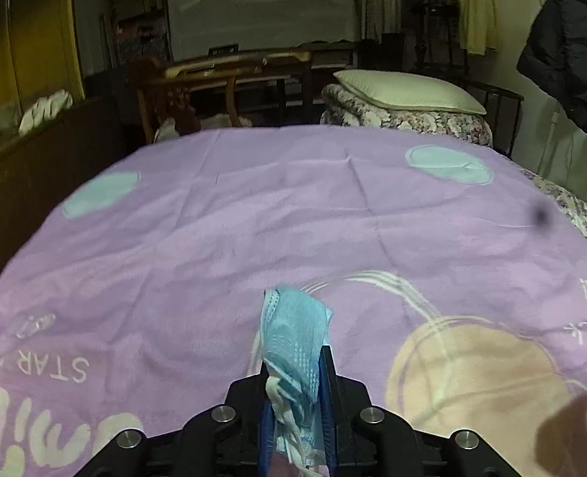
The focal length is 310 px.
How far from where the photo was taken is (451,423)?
14.6cm

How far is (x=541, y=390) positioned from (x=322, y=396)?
0.191 m

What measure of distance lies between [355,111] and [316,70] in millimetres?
2232

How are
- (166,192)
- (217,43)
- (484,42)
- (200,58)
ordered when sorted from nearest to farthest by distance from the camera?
(166,192) < (484,42) < (200,58) < (217,43)

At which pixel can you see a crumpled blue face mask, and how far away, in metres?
(295, 333), 0.113 metres

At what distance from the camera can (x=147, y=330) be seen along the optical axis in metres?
0.222

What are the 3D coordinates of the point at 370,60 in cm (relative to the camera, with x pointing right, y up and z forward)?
(79.1, 191.5, 282.6)

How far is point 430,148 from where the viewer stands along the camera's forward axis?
1.747 feet

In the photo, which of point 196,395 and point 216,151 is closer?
point 196,395

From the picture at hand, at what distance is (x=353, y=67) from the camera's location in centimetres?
310.4

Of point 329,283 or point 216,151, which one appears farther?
point 216,151

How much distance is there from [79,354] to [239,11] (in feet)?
10.916

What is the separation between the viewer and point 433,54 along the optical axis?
1732mm

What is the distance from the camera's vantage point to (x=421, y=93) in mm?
1196

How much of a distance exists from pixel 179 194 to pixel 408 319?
0.343m

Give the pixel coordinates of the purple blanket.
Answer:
[197,247]

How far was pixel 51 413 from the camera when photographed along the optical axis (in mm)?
153

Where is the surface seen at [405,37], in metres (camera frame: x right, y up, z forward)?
(0.943, 1.784, 2.158)

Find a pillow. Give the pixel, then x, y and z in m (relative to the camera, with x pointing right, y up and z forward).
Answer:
[408, 91], at (0.495, 0.660, 1.187)

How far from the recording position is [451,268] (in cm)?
26.3
